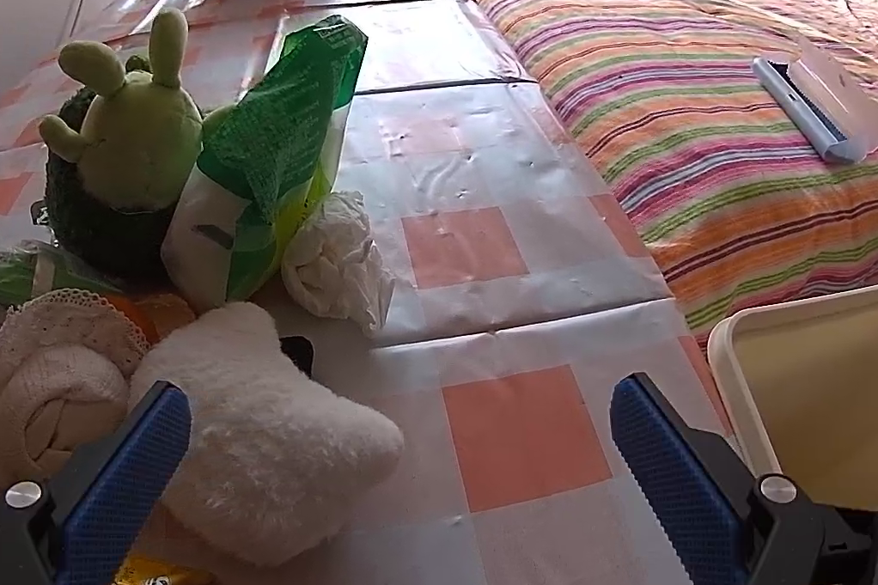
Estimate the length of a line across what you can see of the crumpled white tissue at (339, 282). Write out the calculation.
Physical size ≈ 5.1 cm
Endpoints: (313, 214), (355, 323)
Apparent size = √((355 − 313)² + (323 − 214)²) = 117 px
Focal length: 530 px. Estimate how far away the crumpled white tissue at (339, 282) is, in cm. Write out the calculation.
Depth = focal length × physical size / apparent size = 530 × 5.1 / 117 = 23.1 cm
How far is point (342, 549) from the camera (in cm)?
15.8
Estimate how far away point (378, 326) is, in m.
0.215
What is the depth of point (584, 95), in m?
0.430
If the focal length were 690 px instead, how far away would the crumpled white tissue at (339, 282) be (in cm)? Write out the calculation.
Depth = focal length × physical size / apparent size = 690 × 5.1 / 117 = 30.1 cm
